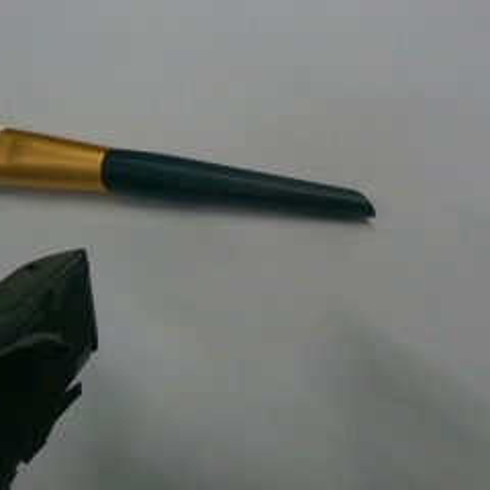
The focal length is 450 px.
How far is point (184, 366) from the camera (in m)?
0.148
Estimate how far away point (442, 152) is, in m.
0.172
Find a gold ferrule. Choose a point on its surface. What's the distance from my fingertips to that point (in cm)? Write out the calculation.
Where the fingertips would meet: at (303, 270), depth ≈ 11.2 cm
Gold ferrule: at (35, 160), depth ≈ 16.6 cm
Ahead = object depth − fingertip depth = 16.6 − 11.2 = 5.4 cm
Right of the fingertips ≈ -9.6 cm
Down from the fingertips ≈ -3.8 cm
Straight-line distance = √(ahead² + right² + down²) = √(5.4² + (-9.6)² + (-3.8)²) = 11.7 cm
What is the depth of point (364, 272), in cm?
15.5
